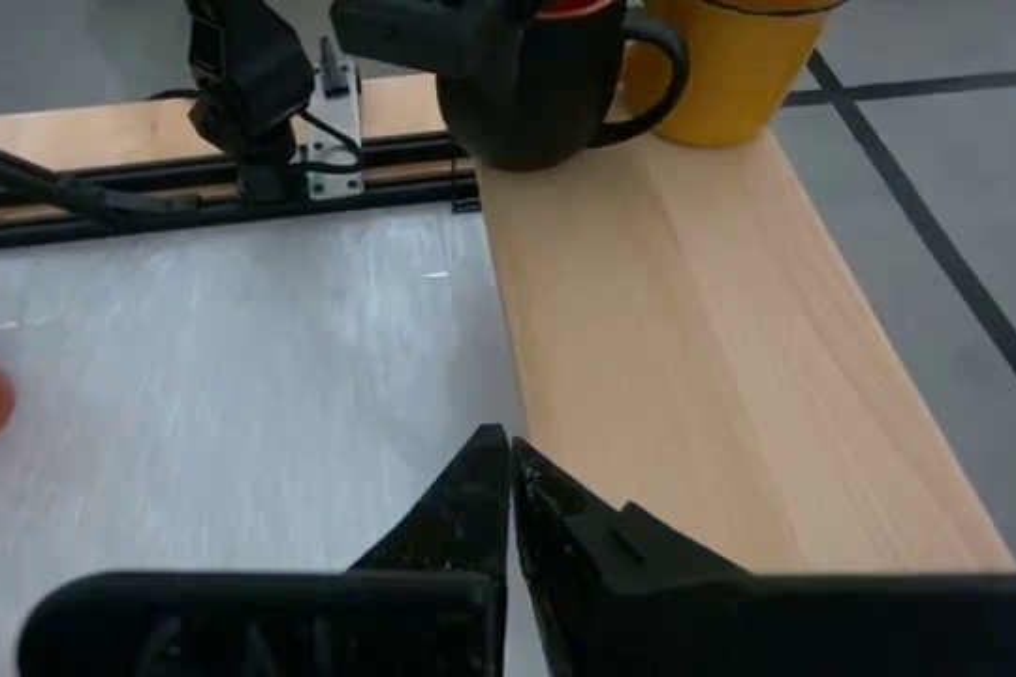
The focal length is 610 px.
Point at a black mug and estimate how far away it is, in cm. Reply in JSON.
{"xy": [525, 110], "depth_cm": 32.8}
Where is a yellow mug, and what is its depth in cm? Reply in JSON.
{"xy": [751, 36], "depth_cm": 31.8}
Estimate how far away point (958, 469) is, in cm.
27.9
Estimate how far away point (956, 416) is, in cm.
133.0
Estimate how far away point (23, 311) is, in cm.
51.0
